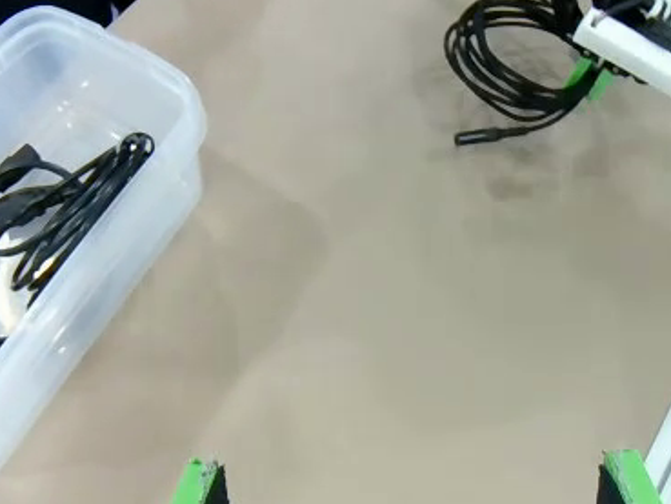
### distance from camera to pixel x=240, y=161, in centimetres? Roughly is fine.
Roughly 53 cm from the viewpoint.

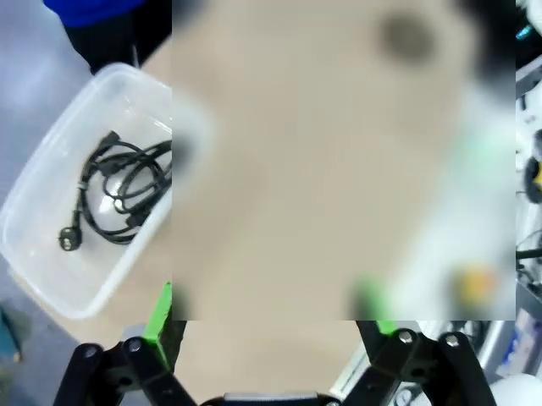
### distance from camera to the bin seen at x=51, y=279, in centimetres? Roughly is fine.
Roughly 37 cm from the viewpoint.

